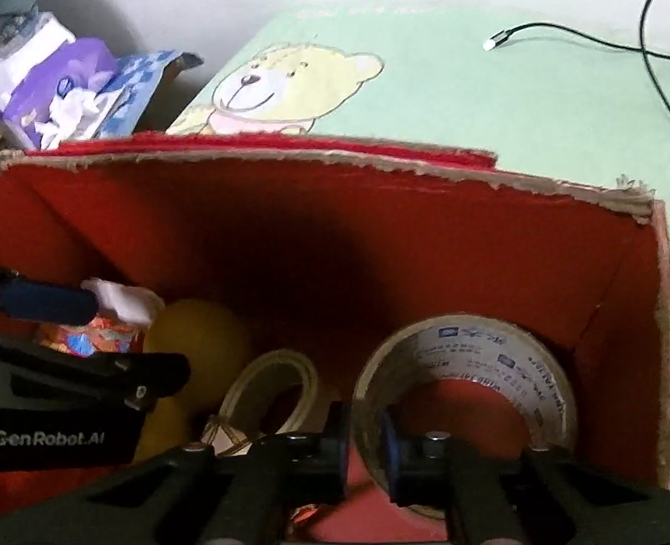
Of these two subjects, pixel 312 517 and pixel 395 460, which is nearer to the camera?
pixel 395 460

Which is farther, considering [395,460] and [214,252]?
[214,252]

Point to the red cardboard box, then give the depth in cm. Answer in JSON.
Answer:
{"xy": [303, 191], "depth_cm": 16.4}

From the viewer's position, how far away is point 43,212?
24.0 centimetres

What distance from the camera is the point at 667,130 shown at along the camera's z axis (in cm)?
30.8

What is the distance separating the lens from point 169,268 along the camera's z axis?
0.251m

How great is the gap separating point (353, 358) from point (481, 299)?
0.086 m

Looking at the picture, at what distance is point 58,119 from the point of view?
1.514ft

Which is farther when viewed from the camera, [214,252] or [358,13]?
[358,13]

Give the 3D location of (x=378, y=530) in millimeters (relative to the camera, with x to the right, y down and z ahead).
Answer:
(19, 118, 195)

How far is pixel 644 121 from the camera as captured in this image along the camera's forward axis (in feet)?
1.039

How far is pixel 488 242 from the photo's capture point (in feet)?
0.510

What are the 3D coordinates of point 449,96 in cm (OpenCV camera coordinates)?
(9.3, -14.7, 36.7)

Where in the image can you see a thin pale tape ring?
[274,386]

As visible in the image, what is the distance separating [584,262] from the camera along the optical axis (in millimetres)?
145

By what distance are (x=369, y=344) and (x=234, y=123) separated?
0.246 m

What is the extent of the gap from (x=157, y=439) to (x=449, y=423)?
0.141 meters

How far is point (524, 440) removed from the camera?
0.672 feet

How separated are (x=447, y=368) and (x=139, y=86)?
0.491 metres
